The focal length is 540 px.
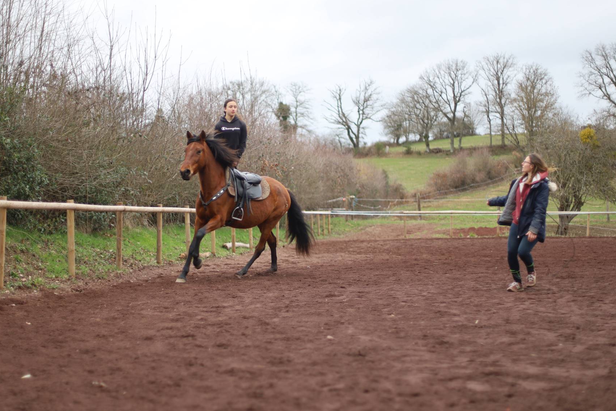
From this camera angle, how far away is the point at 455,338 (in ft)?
14.8

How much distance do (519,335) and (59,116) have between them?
8.81 metres

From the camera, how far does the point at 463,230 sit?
968 inches

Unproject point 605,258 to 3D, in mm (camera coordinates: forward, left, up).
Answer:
(11954, -6416, -1147)

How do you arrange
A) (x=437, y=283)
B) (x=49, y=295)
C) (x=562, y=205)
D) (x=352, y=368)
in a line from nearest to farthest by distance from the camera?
(x=352, y=368) < (x=49, y=295) < (x=437, y=283) < (x=562, y=205)

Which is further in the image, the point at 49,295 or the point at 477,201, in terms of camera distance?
the point at 477,201

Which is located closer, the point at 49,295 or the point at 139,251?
the point at 49,295

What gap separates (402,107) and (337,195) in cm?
3193

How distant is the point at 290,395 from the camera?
310 centimetres

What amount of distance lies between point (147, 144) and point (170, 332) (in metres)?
9.64

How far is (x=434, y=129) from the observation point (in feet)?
210

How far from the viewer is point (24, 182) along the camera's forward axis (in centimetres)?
929

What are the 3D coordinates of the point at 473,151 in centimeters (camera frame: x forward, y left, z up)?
(5136, -1548, 503)

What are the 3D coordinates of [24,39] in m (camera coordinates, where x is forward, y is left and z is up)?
(9.49, 5.06, 2.97)

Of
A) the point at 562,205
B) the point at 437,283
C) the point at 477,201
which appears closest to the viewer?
the point at 437,283

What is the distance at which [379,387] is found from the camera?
10.6ft

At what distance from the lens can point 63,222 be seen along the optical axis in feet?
32.2

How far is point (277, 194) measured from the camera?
9.48 meters

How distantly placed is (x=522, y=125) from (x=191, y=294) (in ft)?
135

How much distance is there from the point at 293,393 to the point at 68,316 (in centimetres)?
346

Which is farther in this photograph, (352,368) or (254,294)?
(254,294)

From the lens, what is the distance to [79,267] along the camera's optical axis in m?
8.66

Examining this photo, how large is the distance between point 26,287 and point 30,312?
1457 mm
